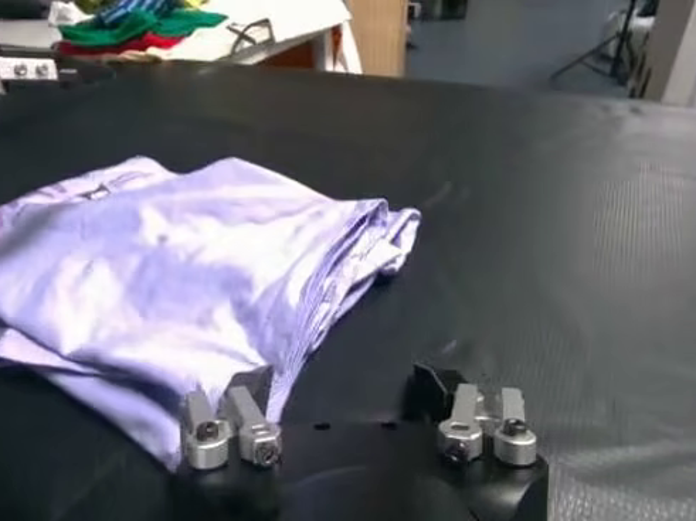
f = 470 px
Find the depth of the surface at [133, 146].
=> 495 millimetres
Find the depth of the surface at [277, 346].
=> 225 millimetres
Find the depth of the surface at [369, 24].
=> 2497 millimetres
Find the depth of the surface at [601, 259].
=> 305 millimetres
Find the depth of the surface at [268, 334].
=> 228 millimetres
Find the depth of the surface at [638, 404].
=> 220 millimetres
